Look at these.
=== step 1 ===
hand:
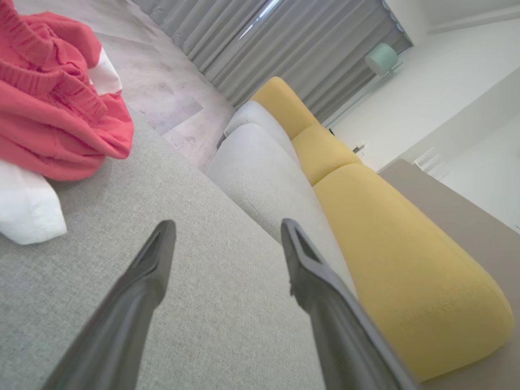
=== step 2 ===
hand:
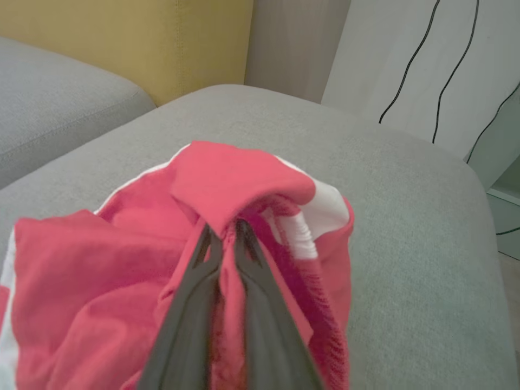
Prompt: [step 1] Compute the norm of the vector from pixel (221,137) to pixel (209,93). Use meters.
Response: 1.18 metres

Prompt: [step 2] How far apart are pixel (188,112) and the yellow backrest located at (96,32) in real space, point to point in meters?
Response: I'd say 0.38 metres.

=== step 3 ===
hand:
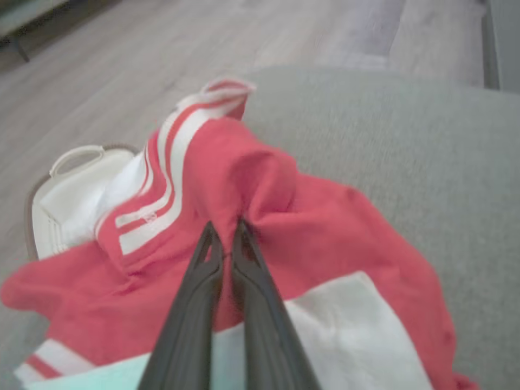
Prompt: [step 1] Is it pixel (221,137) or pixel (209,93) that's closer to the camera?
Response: Looks like pixel (221,137).

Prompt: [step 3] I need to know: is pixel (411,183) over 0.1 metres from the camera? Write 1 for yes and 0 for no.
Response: 1

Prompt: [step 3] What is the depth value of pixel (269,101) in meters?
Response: Estimated at 0.24 metres.

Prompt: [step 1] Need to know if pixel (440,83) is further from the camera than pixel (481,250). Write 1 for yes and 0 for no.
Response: 1

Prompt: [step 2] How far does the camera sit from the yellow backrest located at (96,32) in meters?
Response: Close to 0.57 metres.

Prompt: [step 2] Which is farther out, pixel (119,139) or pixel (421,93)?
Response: It would be pixel (421,93).

